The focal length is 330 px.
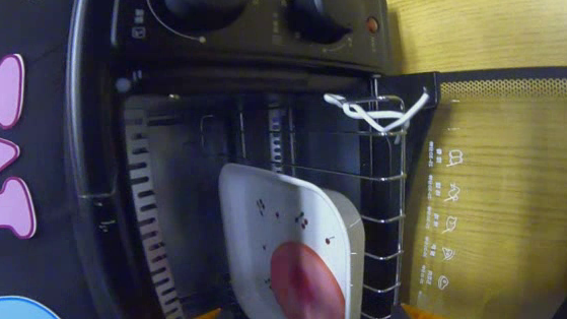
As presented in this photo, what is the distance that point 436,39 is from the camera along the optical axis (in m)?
0.181

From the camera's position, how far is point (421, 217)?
0.193 meters

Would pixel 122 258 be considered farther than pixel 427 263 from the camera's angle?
No

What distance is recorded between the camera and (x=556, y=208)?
130 millimetres

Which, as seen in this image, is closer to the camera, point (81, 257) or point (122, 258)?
point (122, 258)

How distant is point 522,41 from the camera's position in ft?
0.447

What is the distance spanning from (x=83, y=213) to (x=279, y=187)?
109 millimetres

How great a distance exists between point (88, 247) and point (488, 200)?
20.0cm

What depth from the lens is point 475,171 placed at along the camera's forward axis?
0.165 meters

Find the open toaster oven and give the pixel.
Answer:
(223,136)

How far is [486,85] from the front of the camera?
4.98 inches

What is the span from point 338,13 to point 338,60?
0.028 m

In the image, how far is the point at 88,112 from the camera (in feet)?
0.337

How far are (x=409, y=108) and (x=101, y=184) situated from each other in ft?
0.478

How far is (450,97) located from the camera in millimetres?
150

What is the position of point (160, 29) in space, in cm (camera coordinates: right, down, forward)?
(-4.6, -5.4, 10.8)

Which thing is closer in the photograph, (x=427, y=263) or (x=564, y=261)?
(x=564, y=261)

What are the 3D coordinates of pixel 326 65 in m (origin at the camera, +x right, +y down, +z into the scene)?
(0.020, -0.053, 0.155)
